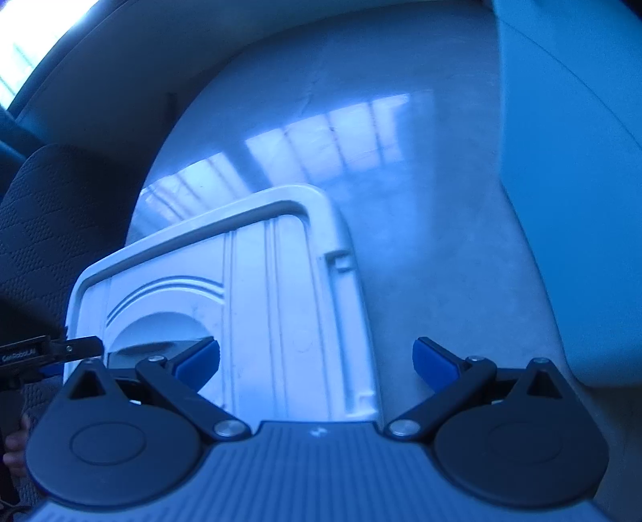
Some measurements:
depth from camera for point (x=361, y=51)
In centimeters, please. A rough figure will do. Approximately 35 centimeters.
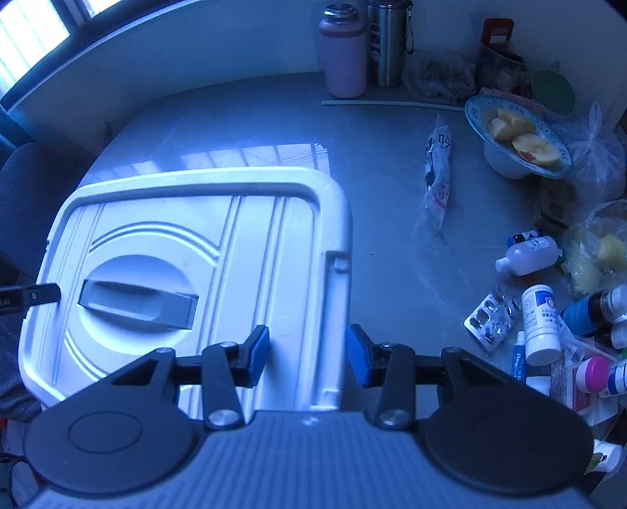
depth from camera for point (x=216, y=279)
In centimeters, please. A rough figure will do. Approximately 19 centimeters.
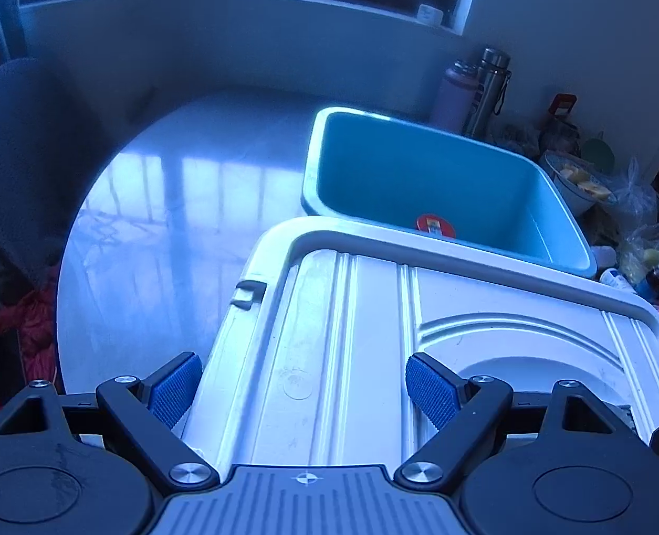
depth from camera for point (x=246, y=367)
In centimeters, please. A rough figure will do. Approximately 14 centimeters.
